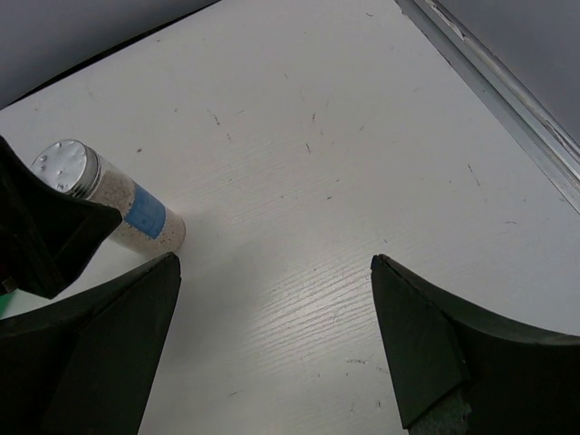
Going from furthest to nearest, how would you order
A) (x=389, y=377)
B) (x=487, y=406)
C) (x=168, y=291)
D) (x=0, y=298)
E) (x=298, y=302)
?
1. (x=0, y=298)
2. (x=298, y=302)
3. (x=389, y=377)
4. (x=168, y=291)
5. (x=487, y=406)

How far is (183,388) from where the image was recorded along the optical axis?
332 millimetres

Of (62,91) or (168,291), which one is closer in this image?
(168,291)

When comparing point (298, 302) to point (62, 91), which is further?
point (62, 91)

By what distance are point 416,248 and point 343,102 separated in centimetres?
19.4

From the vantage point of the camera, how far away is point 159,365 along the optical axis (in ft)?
1.137

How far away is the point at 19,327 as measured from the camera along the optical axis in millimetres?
71

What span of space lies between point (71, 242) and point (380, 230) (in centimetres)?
25.9

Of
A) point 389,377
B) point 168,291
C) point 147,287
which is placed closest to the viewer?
point 147,287

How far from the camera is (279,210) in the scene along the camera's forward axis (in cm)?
38.2

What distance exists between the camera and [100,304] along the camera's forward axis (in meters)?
0.090

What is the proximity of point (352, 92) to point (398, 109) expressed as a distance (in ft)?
0.197

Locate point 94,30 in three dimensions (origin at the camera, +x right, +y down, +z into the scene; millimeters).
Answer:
(-319, -314, 572)

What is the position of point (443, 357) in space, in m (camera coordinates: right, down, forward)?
(0.035, 0.031, 0.081)

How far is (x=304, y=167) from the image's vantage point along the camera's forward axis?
396 millimetres

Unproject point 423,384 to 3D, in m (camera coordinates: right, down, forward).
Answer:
(0.035, 0.043, 0.093)

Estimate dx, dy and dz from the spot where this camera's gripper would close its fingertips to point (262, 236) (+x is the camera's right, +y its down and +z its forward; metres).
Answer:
(-0.023, -0.003, 0.225)

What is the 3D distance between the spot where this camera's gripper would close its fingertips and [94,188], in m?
0.201

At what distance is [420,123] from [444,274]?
0.167 metres

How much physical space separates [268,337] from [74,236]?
0.607 ft

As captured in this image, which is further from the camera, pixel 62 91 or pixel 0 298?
pixel 62 91

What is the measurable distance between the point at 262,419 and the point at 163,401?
3.89 inches

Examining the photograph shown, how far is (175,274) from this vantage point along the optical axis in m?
0.147

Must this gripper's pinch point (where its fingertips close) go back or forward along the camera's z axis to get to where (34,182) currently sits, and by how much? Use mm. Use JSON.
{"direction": "forward", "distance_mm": 48}

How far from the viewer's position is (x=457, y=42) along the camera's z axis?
447 mm

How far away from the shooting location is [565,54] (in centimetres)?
34.7

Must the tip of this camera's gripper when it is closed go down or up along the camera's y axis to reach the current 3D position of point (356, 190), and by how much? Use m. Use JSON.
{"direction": "up", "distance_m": 0.050}
